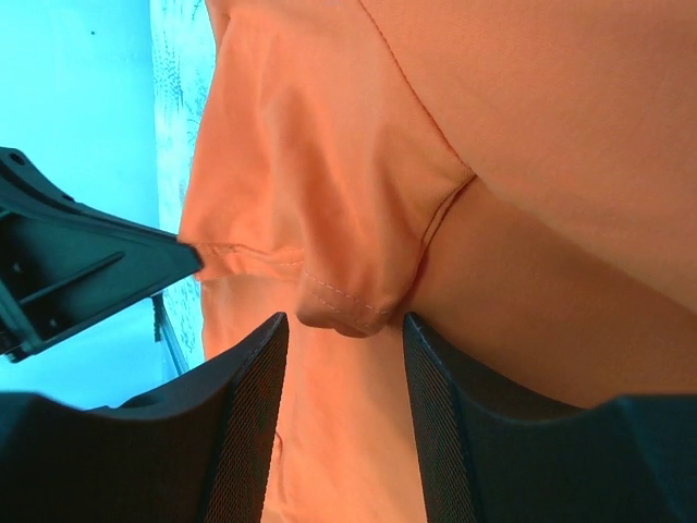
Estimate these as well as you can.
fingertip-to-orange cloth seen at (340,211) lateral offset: 0.2 centimetres to the left
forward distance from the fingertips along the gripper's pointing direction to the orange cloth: 3.1 centimetres
